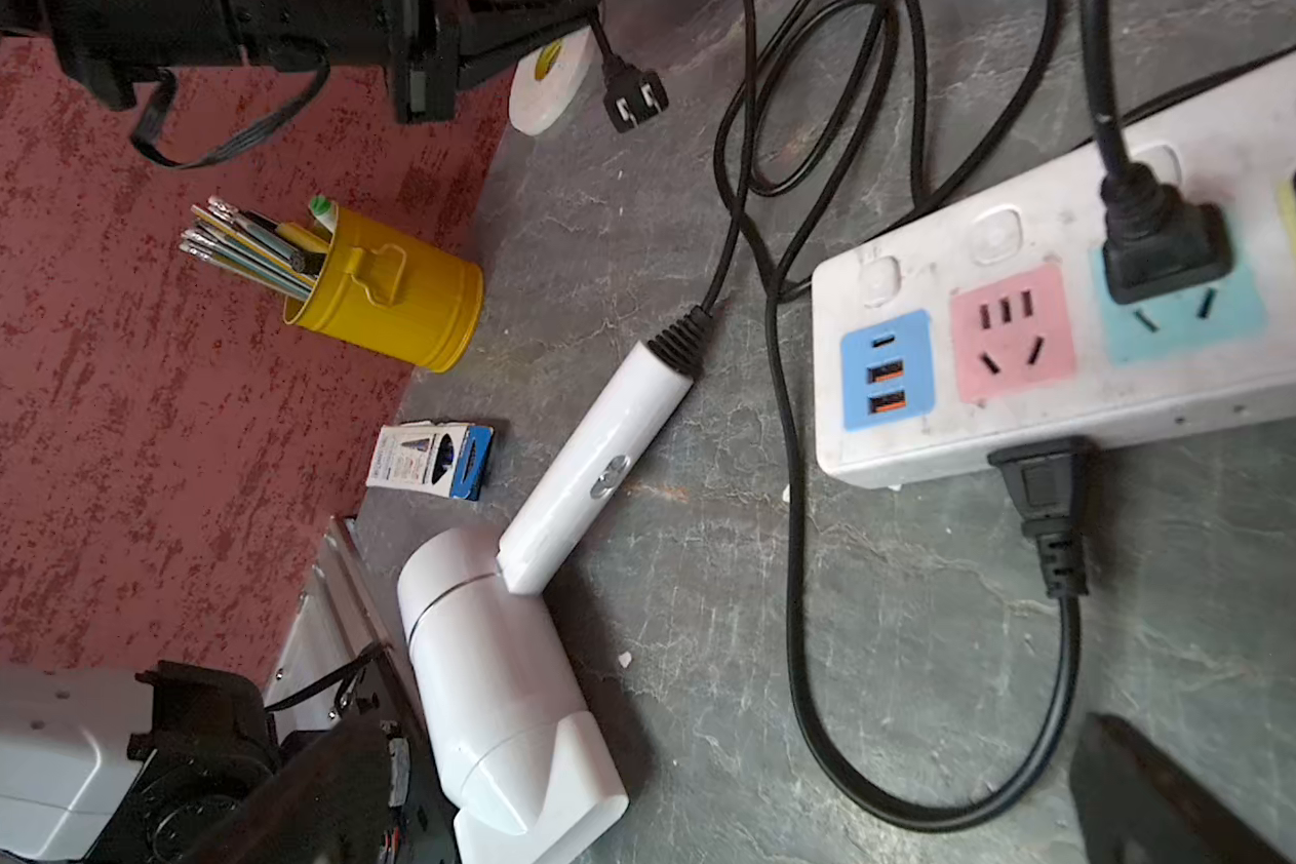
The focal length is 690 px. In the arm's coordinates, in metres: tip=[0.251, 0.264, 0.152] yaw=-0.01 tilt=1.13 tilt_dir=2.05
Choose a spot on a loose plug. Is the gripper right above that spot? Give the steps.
Loose plug: at (1041, 494)
Going straight down, the gripper lands at: (1102, 755)
Error right in the image ≈ 0.005 m, after correcting for the viewing angle (in raw pixels, the point is left of the landing spot)
Error up in the image ≈ 0.060 m
Image right, in the arm's axes = (cos(yaw), sin(yaw)) = (cos(-0.01), sin(-0.01)) = (1.000, -0.010)
Image up, in the arm's axes = (-sin(yaw), cos(yaw)) = (0.010, 1.000)
Move = error right · image right + error up · image up = 0.005 · (1.000, -0.010) + 0.060 · (0.010, 1.000) = (0.006, 0.060) m
Goal = tip + move = (0.251, 0.264) + (0.006, 0.060) = (0.257, 0.324) m
Length of the move = √(0.006² + 0.060²) = 0.060 m
Lined up (within 0.02 m)? 0.060 ≥ 0.02, so no
